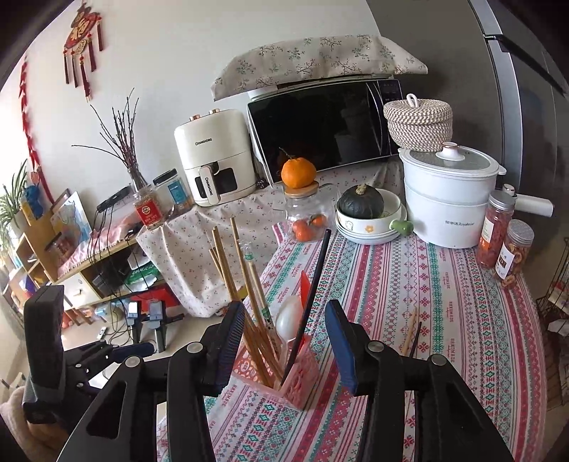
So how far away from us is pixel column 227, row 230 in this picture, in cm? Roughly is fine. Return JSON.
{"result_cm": 70}
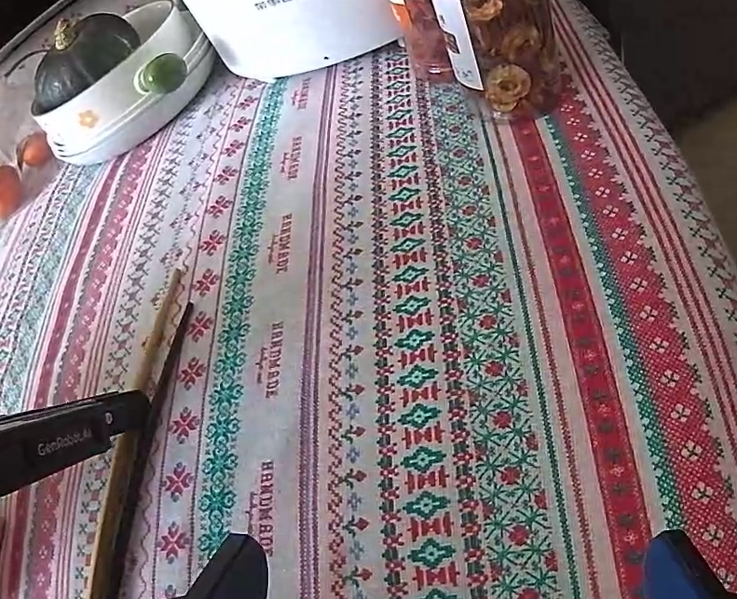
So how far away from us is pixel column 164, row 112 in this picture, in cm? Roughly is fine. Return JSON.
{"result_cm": 42}
